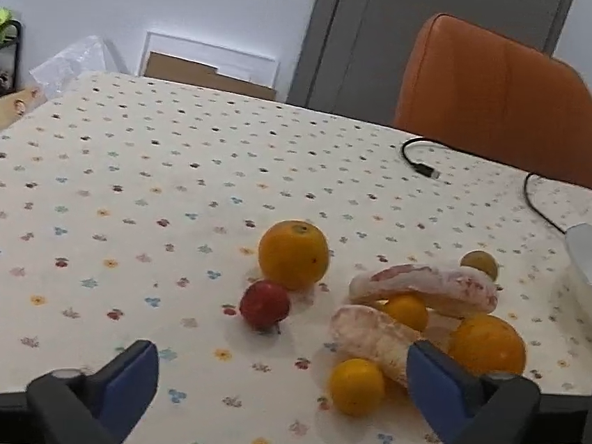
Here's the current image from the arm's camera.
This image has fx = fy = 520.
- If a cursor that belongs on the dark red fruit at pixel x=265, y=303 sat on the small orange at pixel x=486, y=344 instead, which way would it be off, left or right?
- Right.
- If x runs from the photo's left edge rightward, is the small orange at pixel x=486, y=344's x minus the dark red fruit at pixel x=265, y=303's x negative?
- No.
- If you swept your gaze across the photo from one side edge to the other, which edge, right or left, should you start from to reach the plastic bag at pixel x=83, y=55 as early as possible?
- Left.
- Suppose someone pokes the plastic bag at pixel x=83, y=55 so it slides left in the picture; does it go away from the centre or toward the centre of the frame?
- Away from the centre.
